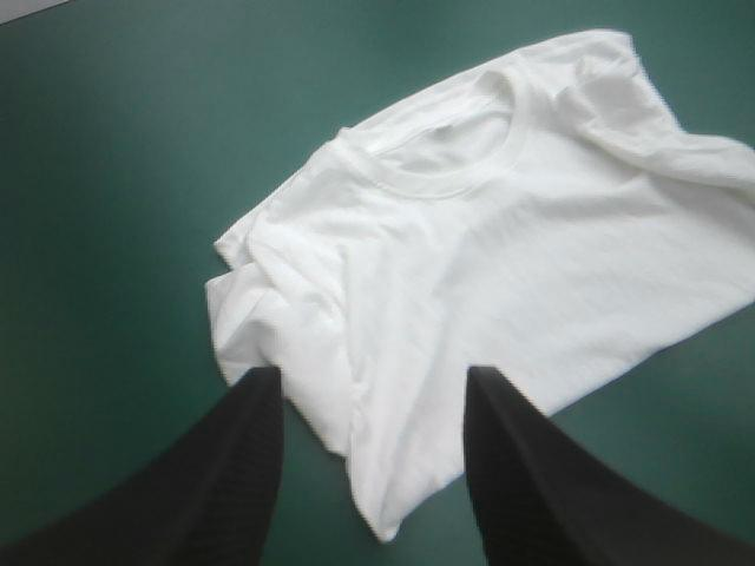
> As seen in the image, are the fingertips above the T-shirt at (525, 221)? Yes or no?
no
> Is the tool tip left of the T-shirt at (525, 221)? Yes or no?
yes
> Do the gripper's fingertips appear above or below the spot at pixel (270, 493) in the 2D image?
above
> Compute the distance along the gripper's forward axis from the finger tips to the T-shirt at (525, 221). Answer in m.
about 0.37 m
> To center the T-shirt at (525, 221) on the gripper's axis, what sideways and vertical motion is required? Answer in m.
0.13 m right, 0.08 m down
